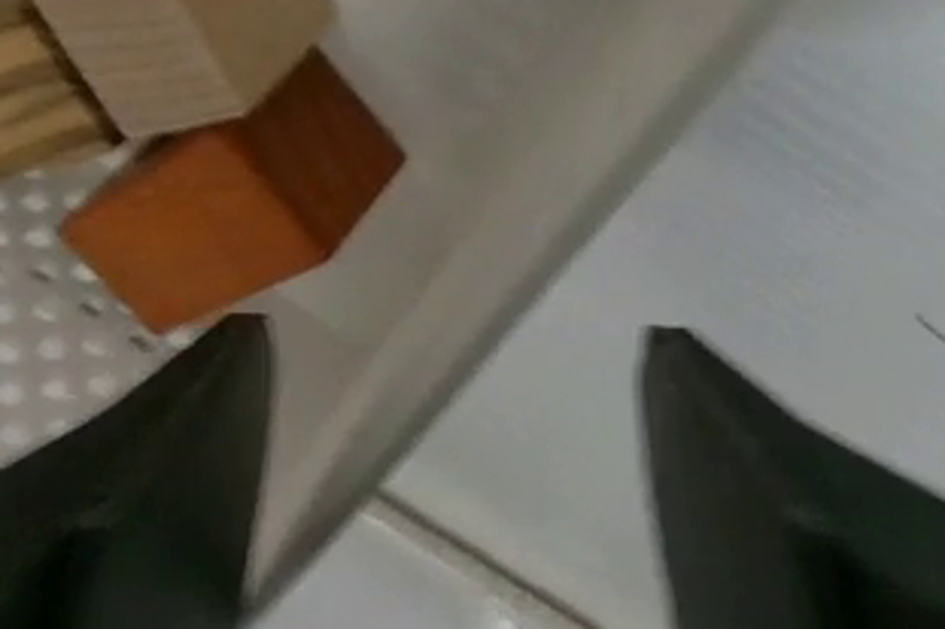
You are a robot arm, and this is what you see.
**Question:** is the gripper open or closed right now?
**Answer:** it's open

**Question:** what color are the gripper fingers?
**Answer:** dark grey or black

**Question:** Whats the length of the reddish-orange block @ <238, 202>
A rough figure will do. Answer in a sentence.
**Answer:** The physical length of the reddish-orange block @ <238, 202> comes to roughly 0.06 m.

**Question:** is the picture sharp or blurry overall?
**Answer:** blurry

